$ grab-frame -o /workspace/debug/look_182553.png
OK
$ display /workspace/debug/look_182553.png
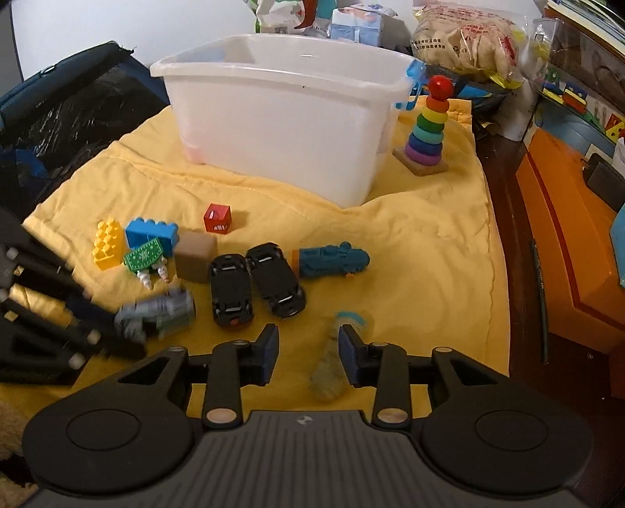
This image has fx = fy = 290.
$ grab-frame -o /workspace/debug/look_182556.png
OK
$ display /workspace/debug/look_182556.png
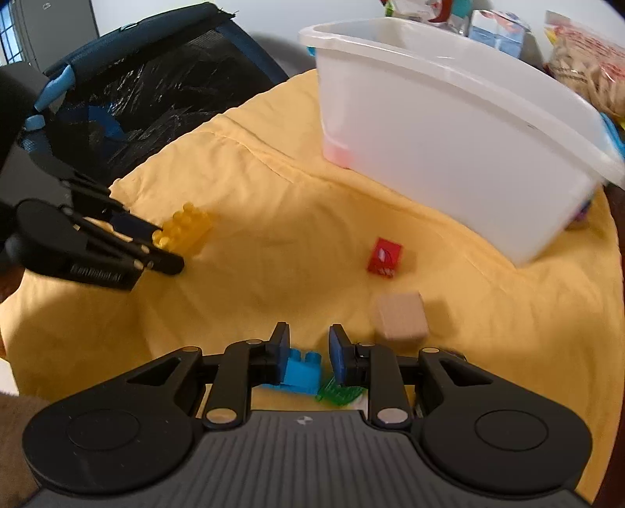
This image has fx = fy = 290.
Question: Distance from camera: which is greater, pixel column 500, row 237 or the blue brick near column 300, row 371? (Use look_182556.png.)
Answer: The farther one is pixel column 500, row 237.

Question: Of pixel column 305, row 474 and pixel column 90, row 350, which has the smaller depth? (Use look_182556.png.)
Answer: pixel column 305, row 474

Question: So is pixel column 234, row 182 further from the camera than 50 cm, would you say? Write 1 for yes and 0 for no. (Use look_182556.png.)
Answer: 0

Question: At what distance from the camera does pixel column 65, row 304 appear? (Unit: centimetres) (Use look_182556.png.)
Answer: 19.4 cm or so.

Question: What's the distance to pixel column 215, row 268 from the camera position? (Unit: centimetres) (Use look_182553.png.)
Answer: Pixel column 215, row 268 sits about 21.8 cm away.

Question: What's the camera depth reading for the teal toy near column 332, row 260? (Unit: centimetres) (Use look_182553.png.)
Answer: Roughly 23.0 cm.

